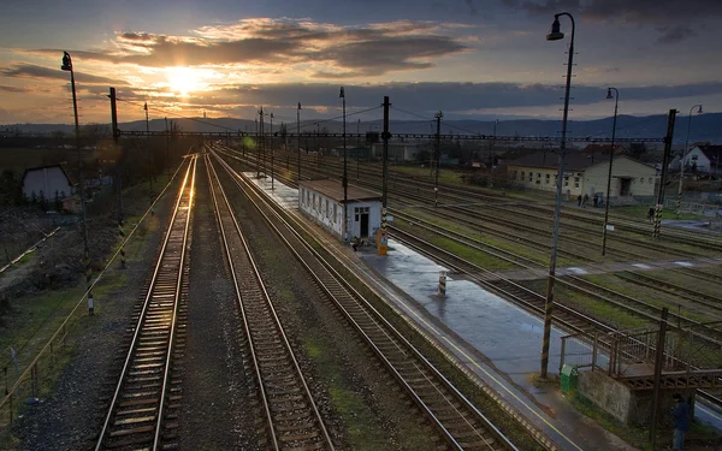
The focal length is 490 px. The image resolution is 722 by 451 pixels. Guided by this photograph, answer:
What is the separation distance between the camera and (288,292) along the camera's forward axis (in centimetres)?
2070

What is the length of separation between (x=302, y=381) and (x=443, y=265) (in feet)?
47.0

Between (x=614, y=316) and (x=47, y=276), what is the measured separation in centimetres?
2347

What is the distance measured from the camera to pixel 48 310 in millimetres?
18469

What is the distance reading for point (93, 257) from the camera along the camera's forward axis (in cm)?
2583

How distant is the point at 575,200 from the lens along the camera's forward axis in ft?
180

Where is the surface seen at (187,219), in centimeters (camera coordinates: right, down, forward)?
(-1377, -48, 3916)

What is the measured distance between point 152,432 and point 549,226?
110 ft

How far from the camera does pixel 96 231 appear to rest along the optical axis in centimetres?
3494

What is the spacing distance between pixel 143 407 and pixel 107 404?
2.86 ft

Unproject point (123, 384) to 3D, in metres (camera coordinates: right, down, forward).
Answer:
(-6.14, 4.10, 12.77)

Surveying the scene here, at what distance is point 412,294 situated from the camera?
67.4 feet

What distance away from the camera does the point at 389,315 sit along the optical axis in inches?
709

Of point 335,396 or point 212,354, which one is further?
point 212,354

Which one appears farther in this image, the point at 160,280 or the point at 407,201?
the point at 407,201

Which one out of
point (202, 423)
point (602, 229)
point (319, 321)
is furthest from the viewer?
point (602, 229)

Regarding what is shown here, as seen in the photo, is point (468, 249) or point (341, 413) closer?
point (341, 413)

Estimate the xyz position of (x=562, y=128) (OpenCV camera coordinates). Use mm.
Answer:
(4894, -2366, 12008)

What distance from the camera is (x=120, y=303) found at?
19297mm

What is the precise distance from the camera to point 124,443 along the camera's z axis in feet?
33.8

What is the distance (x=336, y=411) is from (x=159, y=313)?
9.59 meters

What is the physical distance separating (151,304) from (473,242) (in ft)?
64.6

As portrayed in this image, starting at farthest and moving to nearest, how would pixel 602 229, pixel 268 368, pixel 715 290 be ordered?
pixel 602 229, pixel 715 290, pixel 268 368
